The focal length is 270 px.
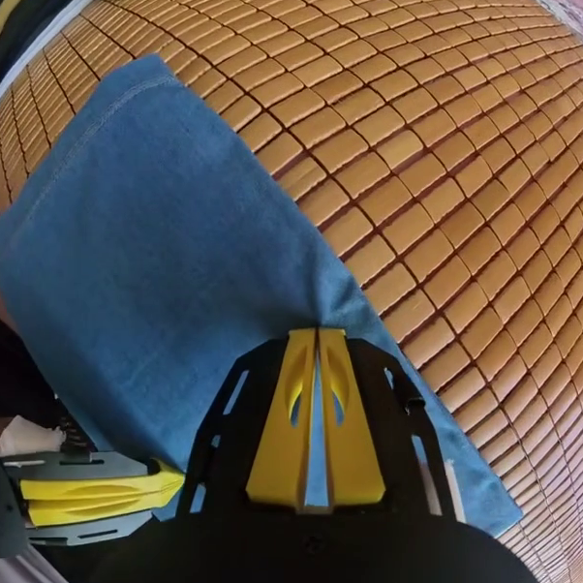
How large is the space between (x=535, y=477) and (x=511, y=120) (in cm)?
31.7

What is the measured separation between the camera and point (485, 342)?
0.506 feet

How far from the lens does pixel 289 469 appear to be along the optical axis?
5.8cm

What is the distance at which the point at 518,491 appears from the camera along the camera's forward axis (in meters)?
0.143

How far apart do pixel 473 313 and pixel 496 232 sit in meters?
0.063

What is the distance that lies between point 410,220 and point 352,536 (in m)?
0.167

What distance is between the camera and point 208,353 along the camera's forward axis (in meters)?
0.154

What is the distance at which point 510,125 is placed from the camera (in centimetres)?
15.8

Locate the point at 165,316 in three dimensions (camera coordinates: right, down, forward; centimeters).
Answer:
(-7.6, 1.3, 15.4)

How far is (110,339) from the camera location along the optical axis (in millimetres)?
156

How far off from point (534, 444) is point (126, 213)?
0.352 metres

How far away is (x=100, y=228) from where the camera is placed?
0.509 feet

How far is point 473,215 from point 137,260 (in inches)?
8.74

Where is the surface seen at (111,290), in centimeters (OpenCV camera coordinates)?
(-11.6, -0.4, 15.6)

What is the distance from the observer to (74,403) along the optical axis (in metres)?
0.159

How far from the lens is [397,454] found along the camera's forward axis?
5.8 cm

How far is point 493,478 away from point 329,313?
7.60 inches

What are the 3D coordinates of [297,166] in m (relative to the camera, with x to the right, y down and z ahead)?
(0.003, -0.079, 0.164)
